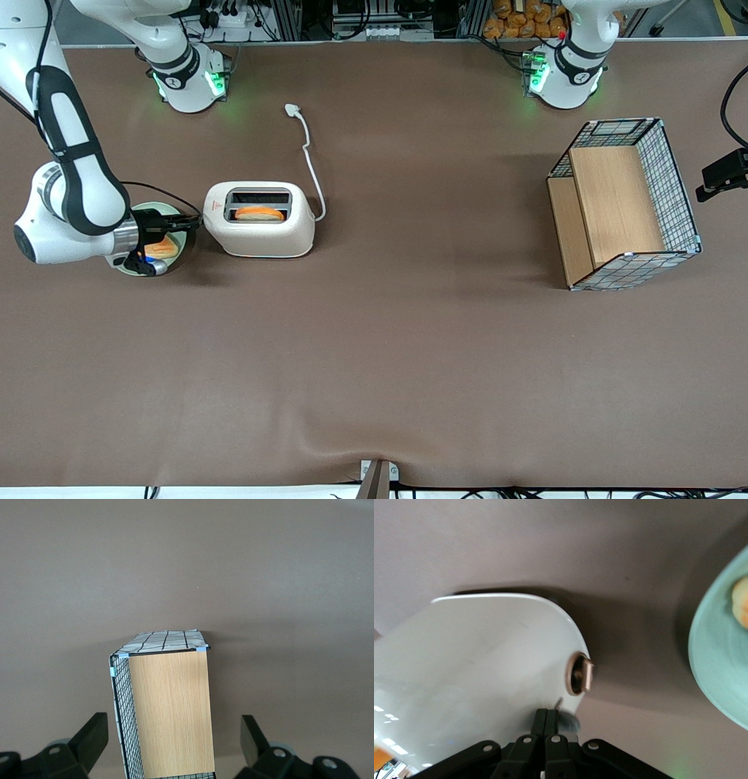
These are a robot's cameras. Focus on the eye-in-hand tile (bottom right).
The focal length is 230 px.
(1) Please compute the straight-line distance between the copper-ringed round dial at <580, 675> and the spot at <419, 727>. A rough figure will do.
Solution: Around 12 cm.
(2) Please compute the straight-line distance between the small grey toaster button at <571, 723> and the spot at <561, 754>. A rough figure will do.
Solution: Around 9 cm.
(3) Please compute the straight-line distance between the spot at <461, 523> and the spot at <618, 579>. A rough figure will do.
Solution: Around 16 cm.
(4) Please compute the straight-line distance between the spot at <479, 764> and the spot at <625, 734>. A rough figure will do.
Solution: Around 27 cm.
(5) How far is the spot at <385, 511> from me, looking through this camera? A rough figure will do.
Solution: I'd say 25 cm.
